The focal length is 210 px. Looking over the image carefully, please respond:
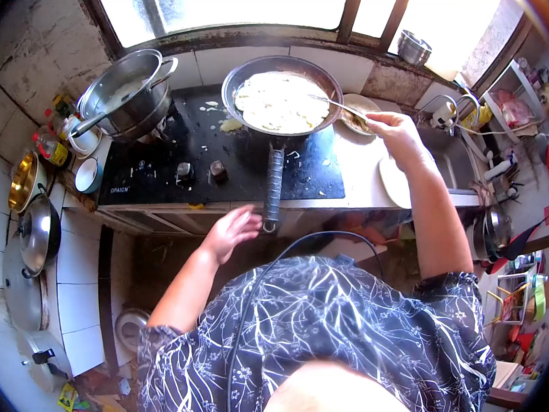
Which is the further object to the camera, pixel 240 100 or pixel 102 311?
pixel 102 311

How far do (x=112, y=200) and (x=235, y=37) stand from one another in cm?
66.0

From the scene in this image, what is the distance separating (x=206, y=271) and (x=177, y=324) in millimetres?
116

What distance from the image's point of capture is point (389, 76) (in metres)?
0.654

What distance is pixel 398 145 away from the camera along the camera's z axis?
0.855ft

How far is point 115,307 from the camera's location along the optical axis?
0.882 metres

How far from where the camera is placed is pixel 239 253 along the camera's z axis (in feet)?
3.487

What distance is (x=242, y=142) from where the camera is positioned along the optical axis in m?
0.563

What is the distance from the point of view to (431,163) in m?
0.236

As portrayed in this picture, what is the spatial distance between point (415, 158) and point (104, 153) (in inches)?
33.42

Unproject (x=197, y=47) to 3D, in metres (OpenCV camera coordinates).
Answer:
(-0.262, -0.552, 0.547)

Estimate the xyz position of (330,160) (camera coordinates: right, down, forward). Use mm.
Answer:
(156, -126, 567)

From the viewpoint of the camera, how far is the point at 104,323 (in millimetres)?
796

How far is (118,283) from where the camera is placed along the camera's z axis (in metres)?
0.946

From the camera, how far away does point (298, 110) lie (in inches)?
19.29

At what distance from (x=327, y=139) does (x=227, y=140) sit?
283 millimetres

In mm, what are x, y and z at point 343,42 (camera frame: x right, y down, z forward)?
(254, -578, 553)

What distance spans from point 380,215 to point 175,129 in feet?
2.757

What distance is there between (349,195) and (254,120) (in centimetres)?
37.2

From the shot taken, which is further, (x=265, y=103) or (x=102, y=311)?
(x=102, y=311)
